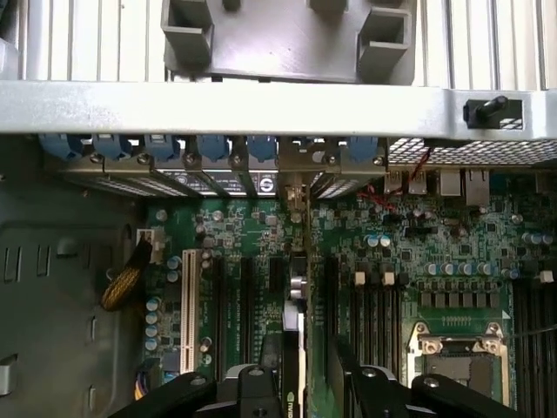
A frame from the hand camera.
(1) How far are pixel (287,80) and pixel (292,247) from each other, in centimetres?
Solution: A straight line from pixel (287,80) to pixel (292,247) would be 13.9 centimetres long.
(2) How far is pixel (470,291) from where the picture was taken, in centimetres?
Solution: The range from the camera to pixel (470,291) is 25.6 centimetres.
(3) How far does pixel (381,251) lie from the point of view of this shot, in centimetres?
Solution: The estimated depth of pixel (381,251) from the camera is 25.7 centimetres.
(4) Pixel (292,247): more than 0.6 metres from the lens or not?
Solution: No
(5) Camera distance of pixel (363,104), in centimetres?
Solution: Pixel (363,104) sits 10.9 centimetres from the camera.
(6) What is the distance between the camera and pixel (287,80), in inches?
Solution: In this image, the depth of pixel (287,80) is roughly 11.2 inches.
